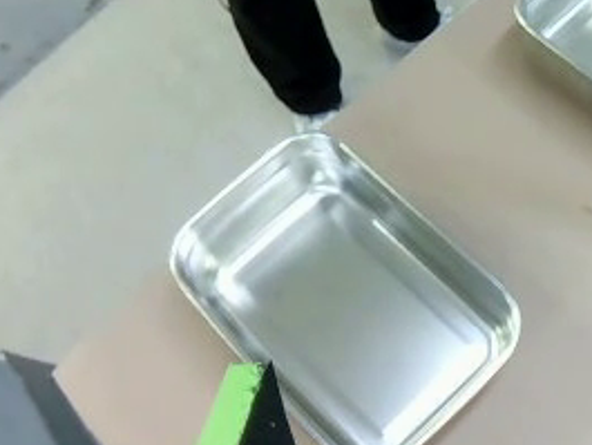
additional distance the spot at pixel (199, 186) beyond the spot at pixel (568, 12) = 41.3 inches
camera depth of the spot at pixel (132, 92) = 67.2 inches
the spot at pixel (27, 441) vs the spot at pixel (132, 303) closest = The spot at pixel (132, 303)
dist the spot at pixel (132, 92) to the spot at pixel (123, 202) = 10.1 inches
